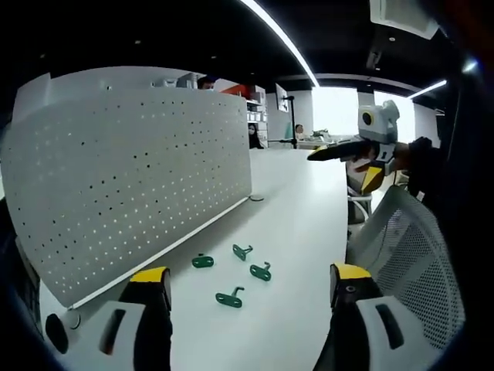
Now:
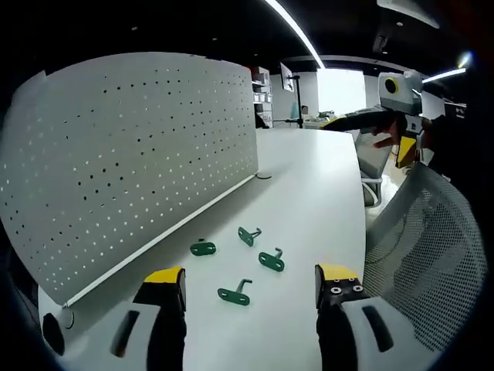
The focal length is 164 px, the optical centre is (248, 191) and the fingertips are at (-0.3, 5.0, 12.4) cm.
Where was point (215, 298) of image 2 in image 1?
[213, 301]
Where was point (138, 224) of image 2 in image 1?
[145, 239]
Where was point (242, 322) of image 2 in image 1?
[237, 323]
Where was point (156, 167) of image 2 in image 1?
[161, 190]
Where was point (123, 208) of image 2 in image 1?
[128, 227]
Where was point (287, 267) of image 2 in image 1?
[273, 278]
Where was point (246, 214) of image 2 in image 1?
[240, 233]
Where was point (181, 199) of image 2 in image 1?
[183, 218]
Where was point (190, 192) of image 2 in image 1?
[191, 212]
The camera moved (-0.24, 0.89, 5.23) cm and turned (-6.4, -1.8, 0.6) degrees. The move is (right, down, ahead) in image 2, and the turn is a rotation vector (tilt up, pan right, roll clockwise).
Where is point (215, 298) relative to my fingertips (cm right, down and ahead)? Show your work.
In image 1: (213, 301)
Lens distortion: too large to triangulate
Depth by eye ~ 19.0 cm
Right of the camera ~ -4.6 cm
Down from the camera ~ 14.8 cm
Offset = (right, down, depth) - fingertips = (-4.6, 14.8, 19.0) - (-0.3, 5.0, 12.4) = (-4.3, 9.8, 6.6) cm
Between the fingers? no
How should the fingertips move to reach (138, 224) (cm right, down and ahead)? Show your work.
In image 1: (145, 239)
Lens distortion: noticeable, but triangulation still works here
With the camera's turn undone = (145, 239) rotated by (6.4, 1.8, -0.6) degrees = (155, 220)
Parallax in x = 155 - 138 = 17 px
Pixels from centre = 155 - 248 = -93 px
Depth = (focal length * move right - pixels from centre * move ahead) / parallax = (164 * (-0.24) - (-93) * 5.23) / 17 = (-39.36 - (-486.39)) / 17 = 447.03 / 17 = 26.3 cm
Right of the camera ~ -21.5 cm
Down from the camera ~ 6.4 cm
Offset = (right, down, depth) - fingertips = (-21.5, 6.4, 26.3) - (-0.3, 5.0, 12.4) = (-21.2, 1.4, 13.9) cm
Between the fingers? no
